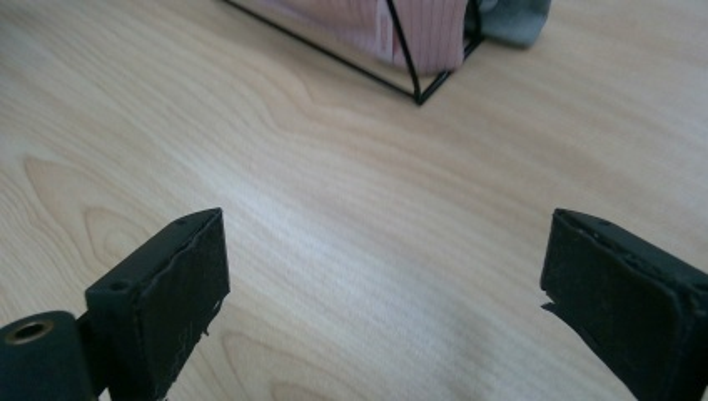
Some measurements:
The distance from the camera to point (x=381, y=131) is 191 millimeters.
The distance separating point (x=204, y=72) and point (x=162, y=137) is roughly 52 millimeters.
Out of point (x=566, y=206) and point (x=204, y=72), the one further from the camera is point (x=204, y=72).
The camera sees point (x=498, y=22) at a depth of 211 millimeters.
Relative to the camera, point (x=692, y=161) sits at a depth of 172 millimeters.
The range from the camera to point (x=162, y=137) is 197 millimeters.
